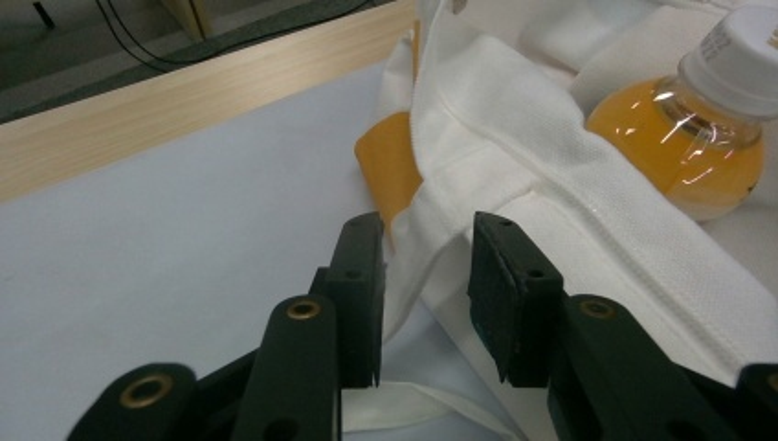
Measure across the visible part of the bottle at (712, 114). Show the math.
Actual size ≈ 4.9 cm
Edges: (679, 65), (757, 179)
Size in the image = √((757 - 679)² + (179 - 65)²) = 138 px
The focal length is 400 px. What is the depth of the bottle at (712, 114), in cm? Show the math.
Distance from the camera = focal length · actual size / size in the image = 400 · 4.9 / 138 = 14.2 cm
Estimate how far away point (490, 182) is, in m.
0.115
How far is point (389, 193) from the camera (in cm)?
23.3
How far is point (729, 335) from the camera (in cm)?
8.1
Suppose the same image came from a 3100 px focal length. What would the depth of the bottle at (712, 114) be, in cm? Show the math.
Distance from the camera = focal length · actual size / size in the image = 3100 · 4.9 / 138 = 110.1 cm
